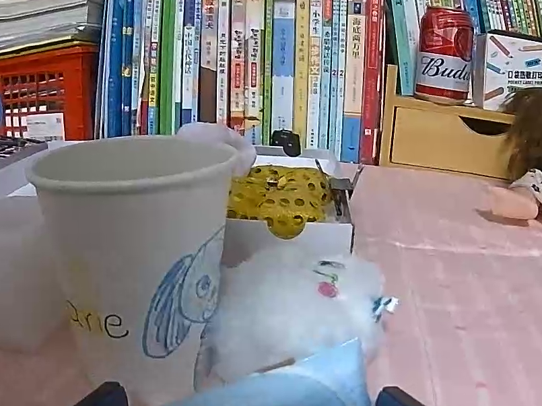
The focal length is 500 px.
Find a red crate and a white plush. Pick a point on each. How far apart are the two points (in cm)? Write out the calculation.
Red crate: pixel (39, 82), depth: about 58.8 cm
White plush: pixel (282, 307), depth: about 17.9 cm
Gap across the image: about 39.3 cm
Depth gap = 58.8 - 17.9 = 40.9 cm
Total distance = sqrt(gap across the image^2 + depth gap^2) = sqrt(39.3^2 + 40.9^2) = 56.7 cm
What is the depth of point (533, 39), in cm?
50.1
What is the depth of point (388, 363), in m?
0.22
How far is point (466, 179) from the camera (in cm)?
54.9
